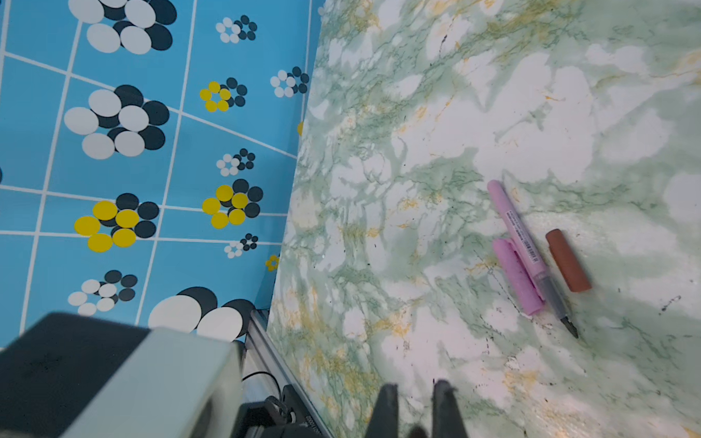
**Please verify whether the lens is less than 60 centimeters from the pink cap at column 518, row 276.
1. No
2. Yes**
2. Yes

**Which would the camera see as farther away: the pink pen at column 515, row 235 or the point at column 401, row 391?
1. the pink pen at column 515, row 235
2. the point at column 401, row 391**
2. the point at column 401, row 391

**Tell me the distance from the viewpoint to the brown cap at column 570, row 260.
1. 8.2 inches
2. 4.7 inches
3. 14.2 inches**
1. 8.2 inches

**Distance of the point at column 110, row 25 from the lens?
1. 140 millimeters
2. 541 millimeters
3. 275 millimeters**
2. 541 millimeters

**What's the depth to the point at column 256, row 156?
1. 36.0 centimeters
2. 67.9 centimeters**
2. 67.9 centimeters

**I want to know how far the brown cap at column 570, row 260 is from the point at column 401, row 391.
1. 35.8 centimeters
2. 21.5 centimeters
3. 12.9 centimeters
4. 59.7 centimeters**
2. 21.5 centimeters

